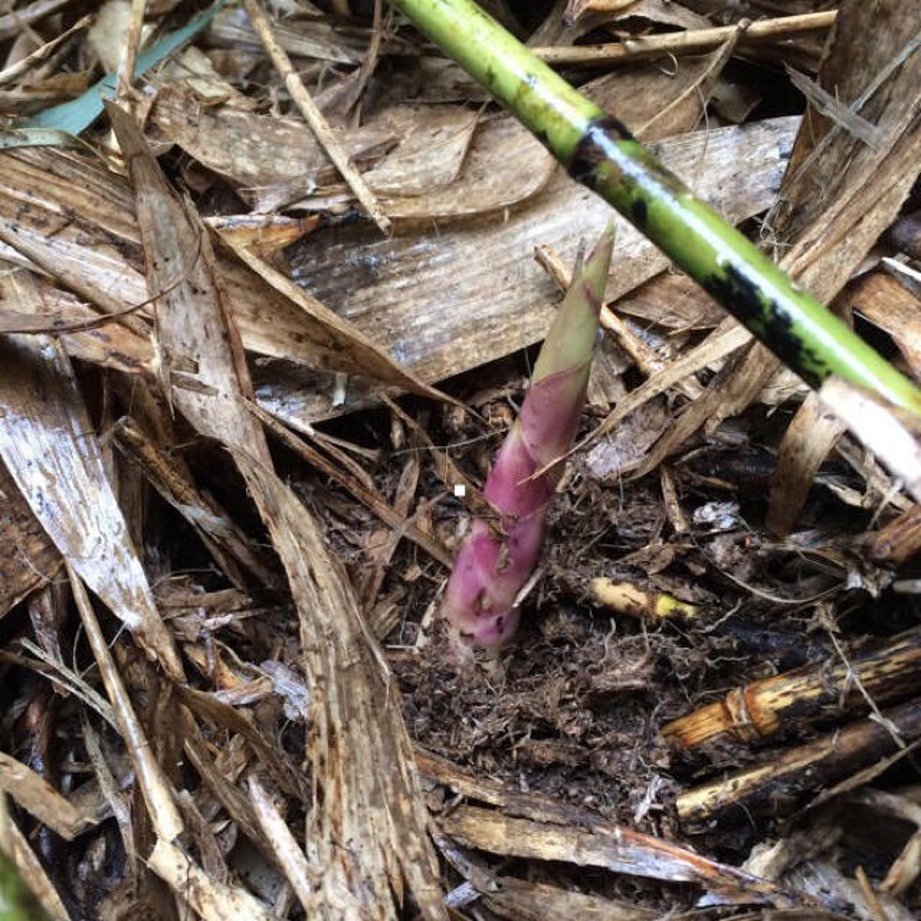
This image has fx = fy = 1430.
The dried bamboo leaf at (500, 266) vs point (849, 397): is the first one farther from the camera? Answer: Yes
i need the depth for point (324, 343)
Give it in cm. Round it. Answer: 29 centimeters, roughly.
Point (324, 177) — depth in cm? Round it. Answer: The depth is 30 centimeters.
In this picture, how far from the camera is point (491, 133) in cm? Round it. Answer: 31 centimeters, roughly.
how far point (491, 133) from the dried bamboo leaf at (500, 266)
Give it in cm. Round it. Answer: About 3 centimeters apart.
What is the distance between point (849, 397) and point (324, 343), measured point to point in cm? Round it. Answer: Roughly 12 centimeters in a straight line.
